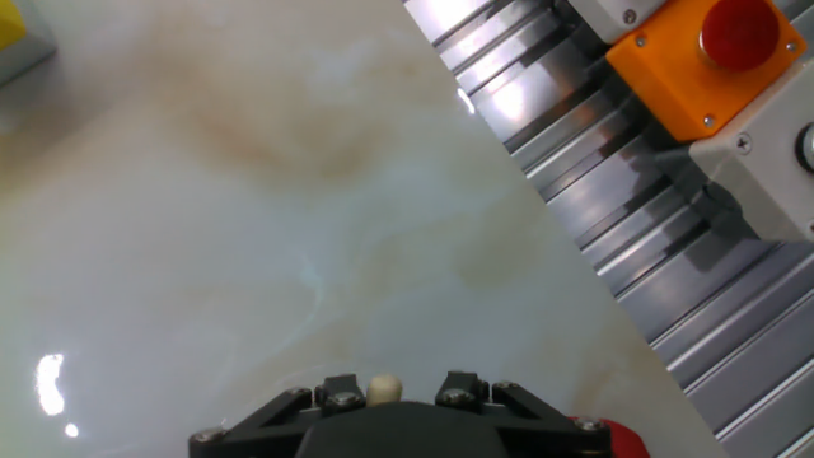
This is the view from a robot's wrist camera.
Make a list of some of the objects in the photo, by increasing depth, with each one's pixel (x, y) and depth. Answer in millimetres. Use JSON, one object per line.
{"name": "red round object", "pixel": [735, 34], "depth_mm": 293}
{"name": "orange emergency stop box", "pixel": [696, 65], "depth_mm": 310}
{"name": "yellow and gray box", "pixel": [26, 40], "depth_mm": 319}

